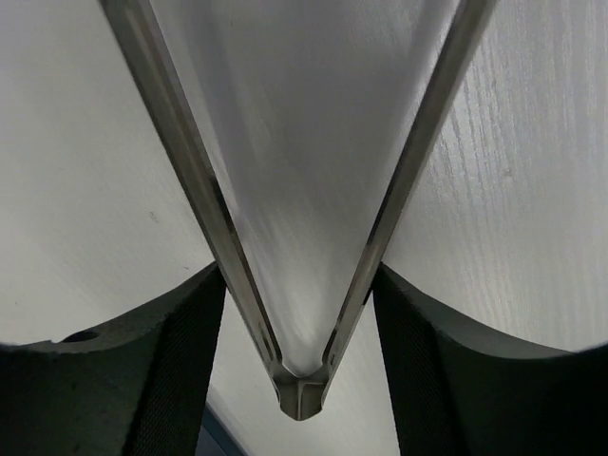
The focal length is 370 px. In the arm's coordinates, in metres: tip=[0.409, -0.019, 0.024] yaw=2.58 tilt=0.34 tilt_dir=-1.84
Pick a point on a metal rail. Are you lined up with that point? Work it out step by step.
Metal rail: at (131, 18)
Going straight down, the gripper lands at: (301, 257)
Error right in the image ≈ -0.052 m
Error up in the image ≈ 0.088 m
Image right, in the arm's axes = (cos(yaw), sin(yaw)) = (cos(2.58), sin(2.58)) = (-0.846, 0.533)
Image up, in the arm's axes = (-sin(yaw), cos(yaw)) = (-0.533, -0.846)
Move = error right · image right + error up · image up = -0.052 · (-0.846, 0.533) + 0.088 · (-0.533, -0.846) = (-0.003, -0.102) m
Target = tip + move = (0.409, -0.019) + (-0.003, -0.102) = (0.406, -0.121) m
Length of the move = √((-0.003)² + (-0.102)²) = 0.102 m
Lined up (within 0.02 m)? 0.102 ≥ 0.02, so no
